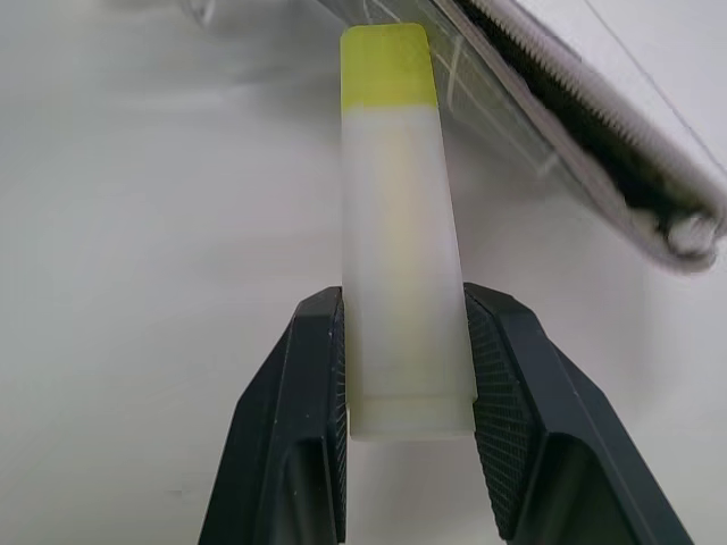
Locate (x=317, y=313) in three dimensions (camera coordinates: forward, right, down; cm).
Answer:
(7.7, -0.7, 0.7)

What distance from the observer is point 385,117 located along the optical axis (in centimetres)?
9.9

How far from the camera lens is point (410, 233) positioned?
9.0 cm

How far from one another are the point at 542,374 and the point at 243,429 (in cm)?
4.2

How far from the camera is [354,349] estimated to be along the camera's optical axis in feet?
0.269

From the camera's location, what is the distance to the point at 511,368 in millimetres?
65

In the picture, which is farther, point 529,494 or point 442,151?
point 442,151

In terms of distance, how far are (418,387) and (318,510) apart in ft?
0.084

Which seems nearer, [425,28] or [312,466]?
[312,466]

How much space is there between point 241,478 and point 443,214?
6.2 cm

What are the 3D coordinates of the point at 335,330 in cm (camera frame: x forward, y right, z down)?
(7.4, -0.4, 1.0)

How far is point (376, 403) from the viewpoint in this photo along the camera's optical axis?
3.08 inches

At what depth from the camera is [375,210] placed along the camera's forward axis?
92 mm

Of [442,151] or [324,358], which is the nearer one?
[324,358]

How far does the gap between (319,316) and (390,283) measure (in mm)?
17

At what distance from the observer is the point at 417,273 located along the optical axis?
0.087 m

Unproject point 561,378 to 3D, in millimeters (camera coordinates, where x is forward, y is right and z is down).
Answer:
(64, 29, 15)

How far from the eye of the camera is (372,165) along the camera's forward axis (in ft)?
0.314

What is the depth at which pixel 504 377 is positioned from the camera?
0.067 m

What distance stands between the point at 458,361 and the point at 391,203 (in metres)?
0.034
